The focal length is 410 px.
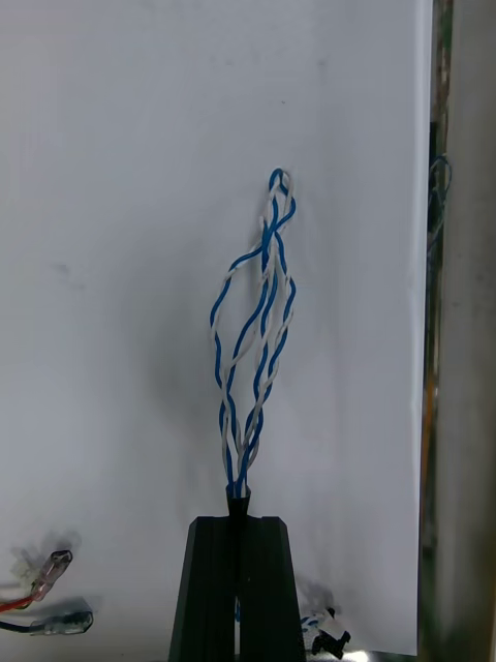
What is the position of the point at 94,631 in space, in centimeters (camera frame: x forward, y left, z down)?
(15.7, 5.6, 11.7)

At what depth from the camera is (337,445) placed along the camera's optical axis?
129 millimetres

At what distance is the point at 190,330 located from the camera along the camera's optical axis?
0.12 meters

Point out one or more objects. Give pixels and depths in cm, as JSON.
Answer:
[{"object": "metal tray", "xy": [124, 208], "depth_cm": 10.7}]

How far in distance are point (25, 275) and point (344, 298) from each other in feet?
0.29

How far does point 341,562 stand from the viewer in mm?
144

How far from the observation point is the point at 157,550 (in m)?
0.14

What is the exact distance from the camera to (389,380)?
0.12 metres

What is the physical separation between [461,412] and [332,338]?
0.04 m

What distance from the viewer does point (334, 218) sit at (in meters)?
0.11

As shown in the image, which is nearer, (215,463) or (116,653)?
(215,463)

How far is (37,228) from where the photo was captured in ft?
0.35

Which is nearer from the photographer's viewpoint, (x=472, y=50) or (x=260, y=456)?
(x=472, y=50)

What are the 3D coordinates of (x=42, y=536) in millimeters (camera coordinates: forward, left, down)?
(142, 69, 72)

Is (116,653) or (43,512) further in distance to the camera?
(116,653)

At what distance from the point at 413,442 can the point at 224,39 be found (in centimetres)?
12.4

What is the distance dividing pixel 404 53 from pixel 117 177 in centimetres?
7.5

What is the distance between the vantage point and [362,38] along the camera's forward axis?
9.4cm
